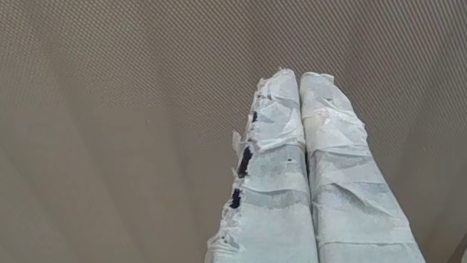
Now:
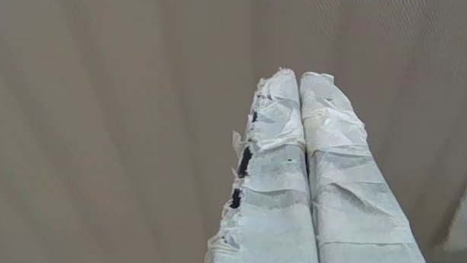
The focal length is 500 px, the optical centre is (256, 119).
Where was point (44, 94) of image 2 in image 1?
[32, 136]
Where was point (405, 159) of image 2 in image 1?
[417, 195]
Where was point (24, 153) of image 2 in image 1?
[13, 193]
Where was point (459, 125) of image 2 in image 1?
out of view
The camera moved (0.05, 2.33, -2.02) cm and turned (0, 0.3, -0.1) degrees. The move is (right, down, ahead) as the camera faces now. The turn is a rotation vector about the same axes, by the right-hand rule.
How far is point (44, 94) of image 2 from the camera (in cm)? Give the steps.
In image 1: (32, 136)
Lens distortion: small
Corrected for the turn = (32, 136) rotated by (0, -0.3, 0.1) degrees = (29, 136)
Parallax in y = 136 − 94 = 42 px
Pixels from centre = 136 − 119 = 17 px
Depth = (focal length × move down − pixels from centre × move ahead) ÷ parallax = (500 × 2.33 − 17 × (-2.02)) ÷ 42 = (1165 − (-34.34)) ÷ 42 = 1199.34 ÷ 42 = 28.6 cm
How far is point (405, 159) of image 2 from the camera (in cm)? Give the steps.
In image 1: (417, 195)
Lens distortion: small
Corrected for the turn = (417, 195) rotated by (0, -0.3, 0.1) degrees = (414, 195)
Parallax in y = 195 − 159 = 36 px
Pixels from centre = 195 − 119 = 76 px
Depth = (focal length × move down − pixels from centre × move ahead) ÷ parallax = (500 × 2.33 − 76 × (-2.02)) ÷ 36 = (1165 − (-153.52)) ÷ 36 = 1318.52 ÷ 36 = 36.6 cm
